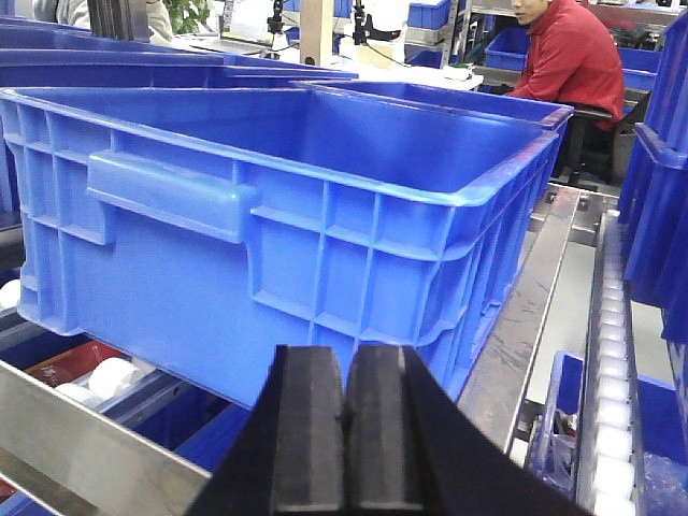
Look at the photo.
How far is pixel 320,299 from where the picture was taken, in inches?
10.5 in
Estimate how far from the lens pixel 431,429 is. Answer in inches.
3.2 in
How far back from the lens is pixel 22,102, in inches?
12.5 in
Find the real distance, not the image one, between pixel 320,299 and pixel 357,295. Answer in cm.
2.0 cm
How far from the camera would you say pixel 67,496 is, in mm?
312 mm
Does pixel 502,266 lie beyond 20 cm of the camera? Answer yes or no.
Yes
